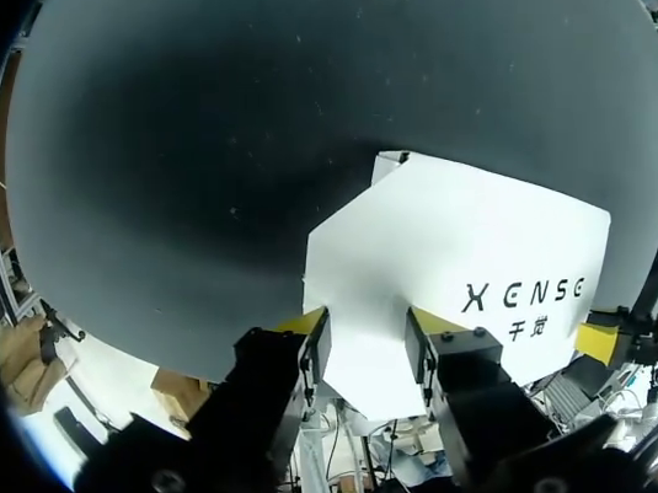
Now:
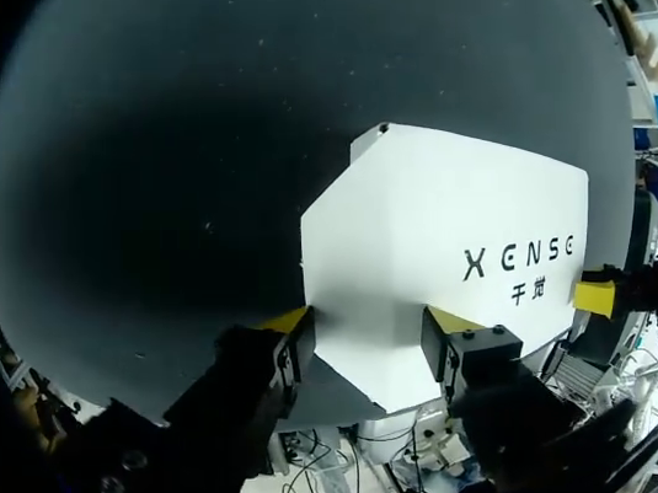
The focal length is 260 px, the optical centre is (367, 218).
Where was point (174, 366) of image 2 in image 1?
[185, 324]
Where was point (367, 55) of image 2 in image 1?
[405, 66]
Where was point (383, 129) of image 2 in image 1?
[402, 159]
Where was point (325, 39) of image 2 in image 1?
[364, 44]
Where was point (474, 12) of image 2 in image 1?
[527, 29]
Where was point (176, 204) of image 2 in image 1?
[205, 188]
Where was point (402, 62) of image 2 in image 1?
[441, 76]
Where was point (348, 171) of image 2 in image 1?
[364, 194]
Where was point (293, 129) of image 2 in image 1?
[321, 134]
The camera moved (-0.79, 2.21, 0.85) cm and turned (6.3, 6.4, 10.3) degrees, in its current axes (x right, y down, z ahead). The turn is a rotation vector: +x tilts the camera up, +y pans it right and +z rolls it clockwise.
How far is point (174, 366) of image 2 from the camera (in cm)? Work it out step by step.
Match in image 1: (185, 324)
Lens distortion: too large to triangulate
Depth ~ 11.6 cm
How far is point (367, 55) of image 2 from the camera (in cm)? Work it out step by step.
Match in image 1: (405, 66)
Lens distortion: too large to triangulate
Depth ~ 13.2 cm
